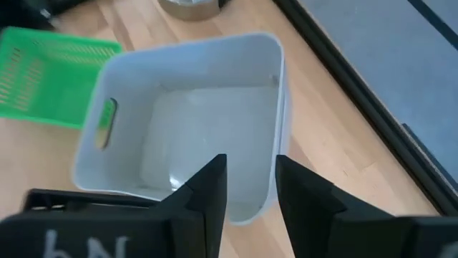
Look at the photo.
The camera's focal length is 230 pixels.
(1) How much farther forward along the gripper's pointing direction is the bright green basket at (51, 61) than the fingertips?
Solution: Roughly 24.1 centimeters.
(2) L/R offset to the bright green basket from the tips?
Solution: It's 26.0 centimeters left.
